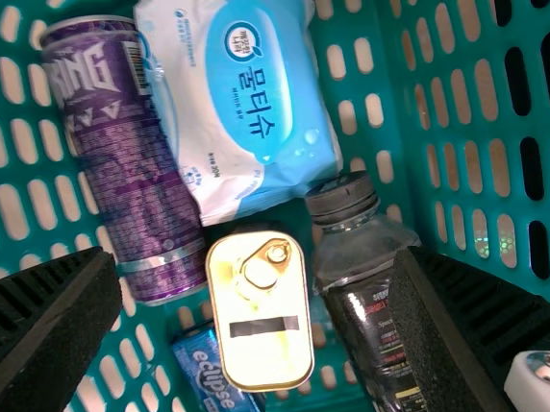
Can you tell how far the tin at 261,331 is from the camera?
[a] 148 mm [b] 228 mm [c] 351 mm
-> b
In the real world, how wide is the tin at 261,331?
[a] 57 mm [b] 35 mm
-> a
